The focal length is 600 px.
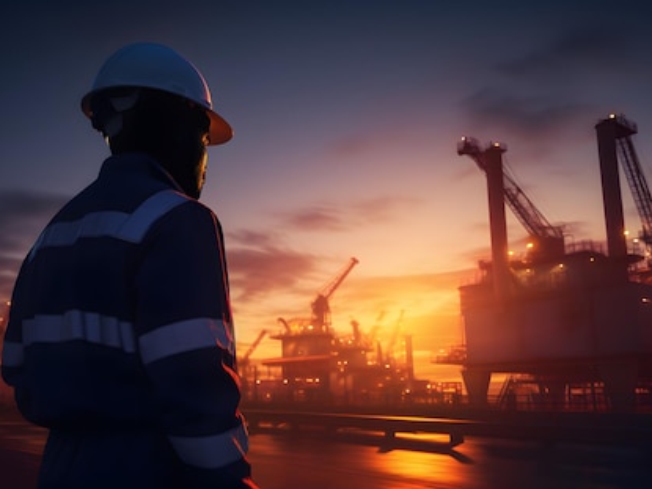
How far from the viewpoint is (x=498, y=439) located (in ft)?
67.2

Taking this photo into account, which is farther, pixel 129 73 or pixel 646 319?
pixel 646 319

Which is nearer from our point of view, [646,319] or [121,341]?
[121,341]

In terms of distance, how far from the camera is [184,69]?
198 cm

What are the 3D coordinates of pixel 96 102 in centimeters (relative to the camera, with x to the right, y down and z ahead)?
(-80, -49, 204)

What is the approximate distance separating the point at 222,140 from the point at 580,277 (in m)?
51.8

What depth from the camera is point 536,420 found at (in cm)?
2253

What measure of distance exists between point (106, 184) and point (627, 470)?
13.7m

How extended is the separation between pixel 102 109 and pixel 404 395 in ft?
170

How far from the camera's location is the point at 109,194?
67.6 inches

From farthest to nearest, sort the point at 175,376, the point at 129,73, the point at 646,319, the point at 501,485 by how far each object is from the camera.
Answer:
the point at 646,319 → the point at 501,485 → the point at 129,73 → the point at 175,376

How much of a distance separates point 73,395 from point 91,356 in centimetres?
13

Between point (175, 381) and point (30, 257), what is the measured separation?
36.2 inches

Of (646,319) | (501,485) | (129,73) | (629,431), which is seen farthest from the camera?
(646,319)

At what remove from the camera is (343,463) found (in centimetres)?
1379

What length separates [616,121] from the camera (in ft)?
172

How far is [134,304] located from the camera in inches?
62.9

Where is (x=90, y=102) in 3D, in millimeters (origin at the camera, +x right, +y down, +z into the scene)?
(-855, -513, 2132)

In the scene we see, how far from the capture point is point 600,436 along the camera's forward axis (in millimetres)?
14759

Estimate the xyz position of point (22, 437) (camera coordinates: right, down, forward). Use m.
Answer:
(-10.33, 6.58, 19.89)

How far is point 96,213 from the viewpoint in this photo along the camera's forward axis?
1.69m

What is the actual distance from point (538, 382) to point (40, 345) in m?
64.6

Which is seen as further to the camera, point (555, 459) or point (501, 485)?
point (555, 459)
